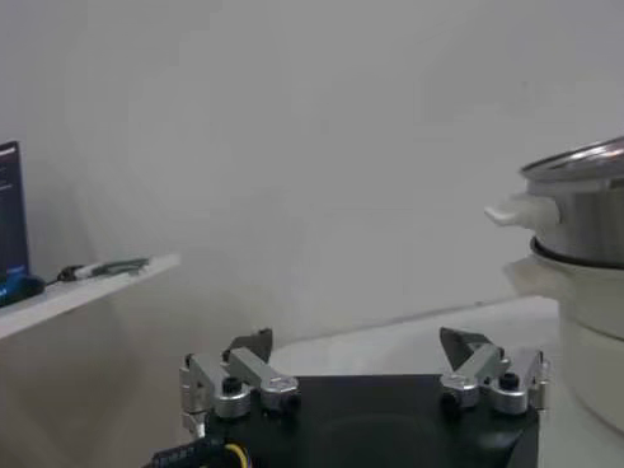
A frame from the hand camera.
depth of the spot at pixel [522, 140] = 62.5 centimetres
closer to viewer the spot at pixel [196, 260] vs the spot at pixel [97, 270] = the spot at pixel [97, 270]
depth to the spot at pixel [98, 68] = 76.7 centimetres
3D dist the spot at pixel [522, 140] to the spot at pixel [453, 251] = 20.0 centimetres
